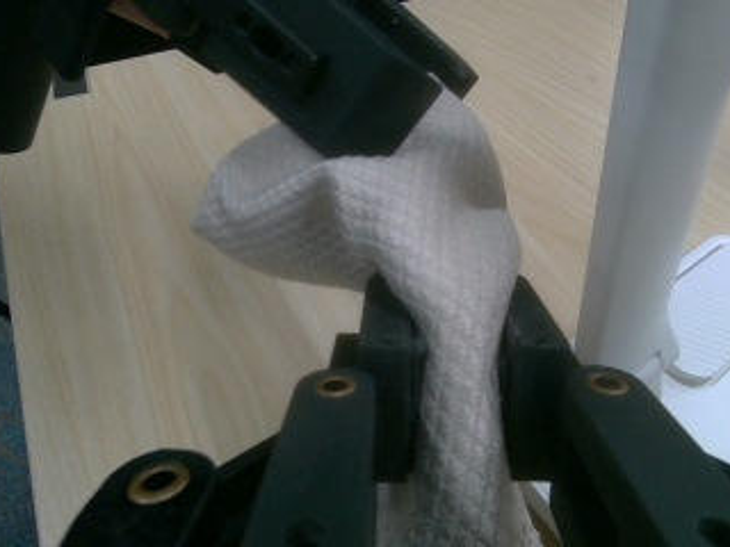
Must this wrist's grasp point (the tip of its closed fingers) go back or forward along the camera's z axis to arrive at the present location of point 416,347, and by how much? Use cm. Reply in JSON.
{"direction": "back", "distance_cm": 3.5}

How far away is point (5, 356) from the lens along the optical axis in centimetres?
26.7

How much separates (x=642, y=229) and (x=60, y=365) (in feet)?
0.723

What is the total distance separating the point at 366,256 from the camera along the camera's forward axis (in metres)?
0.088

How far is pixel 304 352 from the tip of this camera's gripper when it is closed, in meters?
0.114

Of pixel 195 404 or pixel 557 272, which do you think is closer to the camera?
pixel 195 404

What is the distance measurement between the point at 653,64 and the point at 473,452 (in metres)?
0.081

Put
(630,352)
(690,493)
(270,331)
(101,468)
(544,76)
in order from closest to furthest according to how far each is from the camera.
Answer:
(690,493) → (630,352) → (101,468) → (270,331) → (544,76)

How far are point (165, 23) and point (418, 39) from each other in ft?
0.206

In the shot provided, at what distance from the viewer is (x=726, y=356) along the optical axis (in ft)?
0.601

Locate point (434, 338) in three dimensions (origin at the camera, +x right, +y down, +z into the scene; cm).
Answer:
(1.1, 1.0, 7.8)

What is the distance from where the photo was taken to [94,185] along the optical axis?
287mm

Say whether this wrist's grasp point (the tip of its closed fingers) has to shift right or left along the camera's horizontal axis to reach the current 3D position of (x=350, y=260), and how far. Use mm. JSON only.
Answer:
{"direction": "left", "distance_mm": 19}

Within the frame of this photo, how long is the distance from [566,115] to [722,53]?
0.843ft

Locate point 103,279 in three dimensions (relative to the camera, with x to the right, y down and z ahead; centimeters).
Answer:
(-12.3, 0.3, 24.2)

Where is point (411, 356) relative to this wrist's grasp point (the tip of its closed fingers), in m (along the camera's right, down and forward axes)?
(-0.009, 0.006, -0.038)

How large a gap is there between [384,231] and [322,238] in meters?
0.014

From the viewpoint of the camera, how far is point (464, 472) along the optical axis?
0.071 m

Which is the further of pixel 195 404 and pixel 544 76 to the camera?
pixel 544 76

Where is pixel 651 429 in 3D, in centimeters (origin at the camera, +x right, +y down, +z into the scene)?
(3.4, 1.9, 5.7)

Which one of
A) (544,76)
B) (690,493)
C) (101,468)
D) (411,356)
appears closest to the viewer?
(690,493)

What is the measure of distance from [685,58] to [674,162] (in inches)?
0.90

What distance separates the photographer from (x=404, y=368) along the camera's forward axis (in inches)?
2.90

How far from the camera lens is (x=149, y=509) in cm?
5.3

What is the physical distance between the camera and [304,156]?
84 millimetres

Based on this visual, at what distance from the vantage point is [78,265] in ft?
0.813
